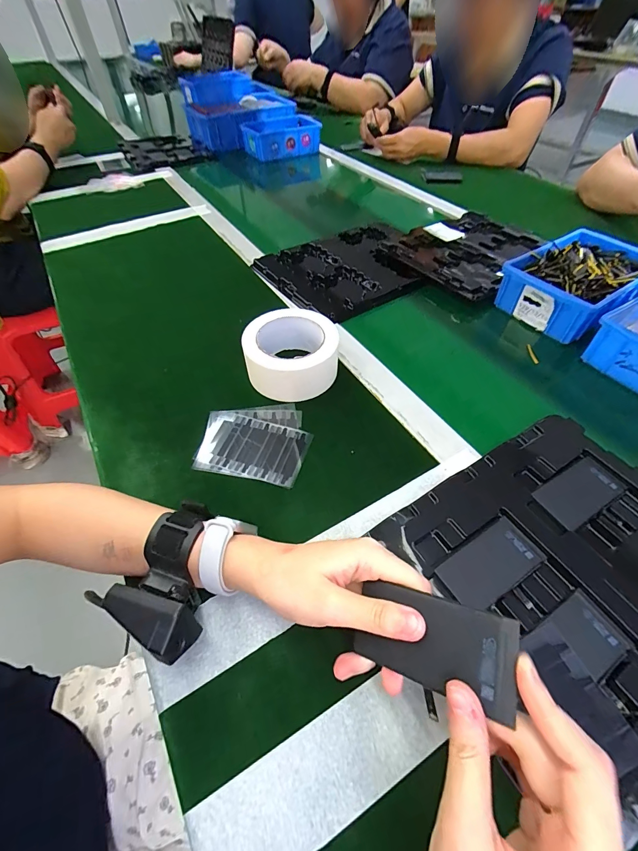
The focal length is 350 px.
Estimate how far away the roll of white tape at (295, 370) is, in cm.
43.6
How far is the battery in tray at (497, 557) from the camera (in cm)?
29.2
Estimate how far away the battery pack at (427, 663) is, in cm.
19.1
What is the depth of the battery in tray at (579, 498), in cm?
33.7
